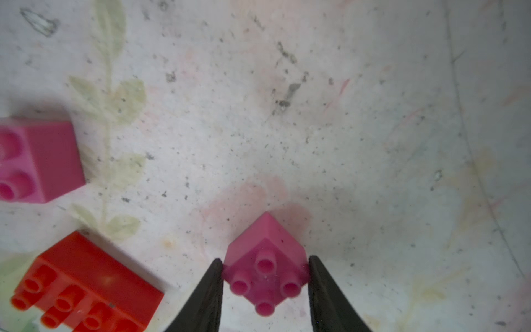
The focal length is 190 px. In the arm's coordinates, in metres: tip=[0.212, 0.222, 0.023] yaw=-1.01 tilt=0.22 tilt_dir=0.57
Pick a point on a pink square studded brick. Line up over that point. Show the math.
Pink square studded brick: at (266, 259)
Going straight down, the gripper lands at: (264, 268)
Offset right in the picture ≈ 0.000 m
Offset up in the picture ≈ 0.017 m
Picture right, in the arm's axes = (cos(yaw), sin(yaw)) = (cos(-1.01), sin(-1.01)) = (0.532, -0.847)
Picture up, in the arm's axes = (-sin(yaw), cos(yaw)) = (0.847, 0.532)
Move = offset right × picture right + offset up × picture up = 0.000 × (0.532, -0.847) + 0.017 × (0.847, 0.532) = (0.014, 0.009) m
Target = tip + move = (0.212, 0.222) + (0.014, 0.009) = (0.226, 0.231) m
Distance to move = √(0.014² + 0.009²) = 0.017 m
Already lined up (within 0.02 m)? 0.017 < 0.02, so yes
